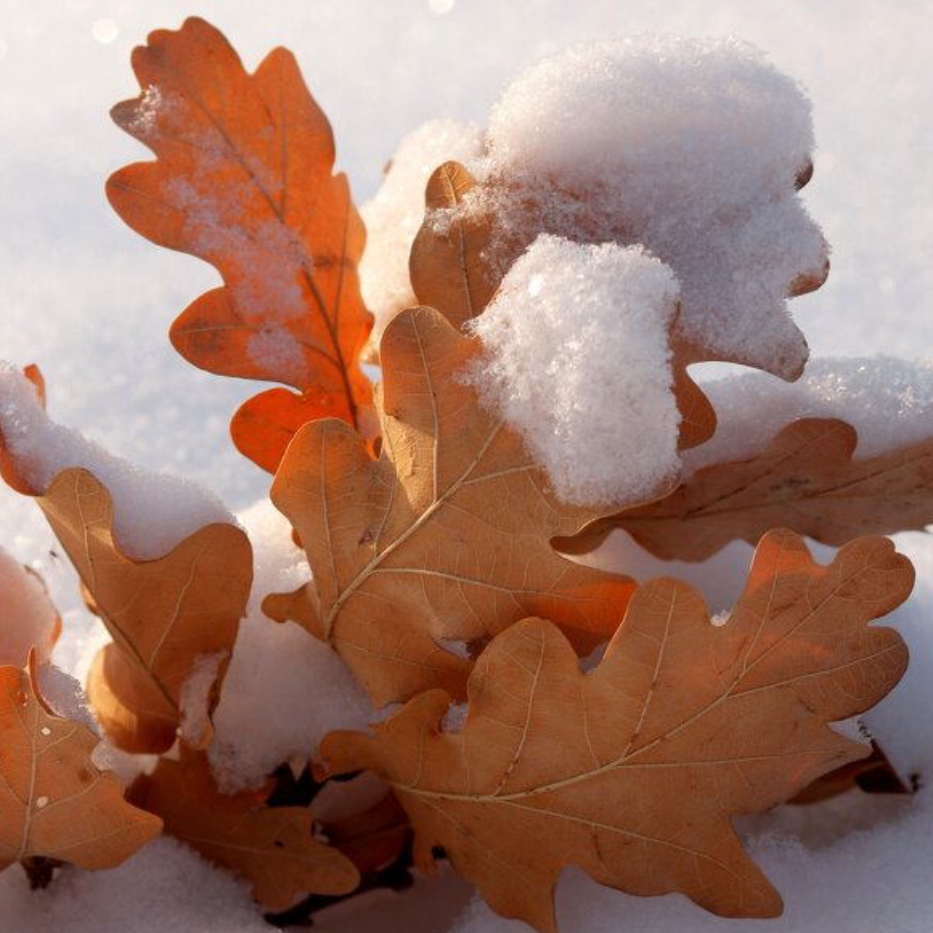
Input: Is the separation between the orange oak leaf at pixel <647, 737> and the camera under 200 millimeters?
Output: no
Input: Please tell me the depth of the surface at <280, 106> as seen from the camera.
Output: 489 millimeters
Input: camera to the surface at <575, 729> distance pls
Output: 458 millimeters
